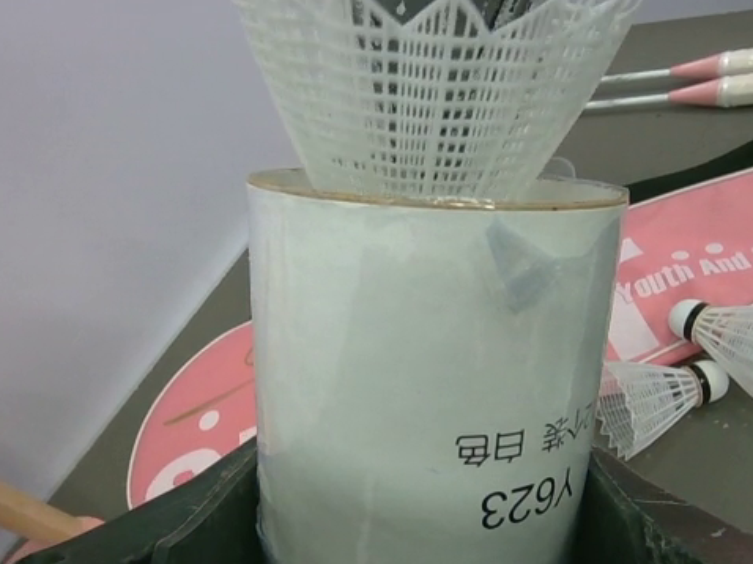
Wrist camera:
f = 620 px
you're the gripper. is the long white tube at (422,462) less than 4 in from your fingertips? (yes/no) Yes
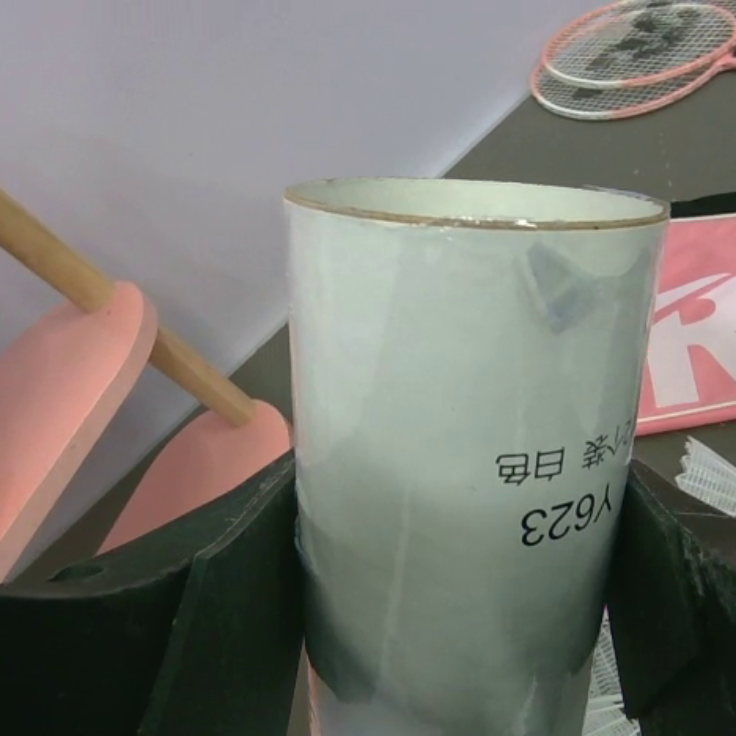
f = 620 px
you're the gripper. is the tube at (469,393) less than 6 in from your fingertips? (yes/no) Yes
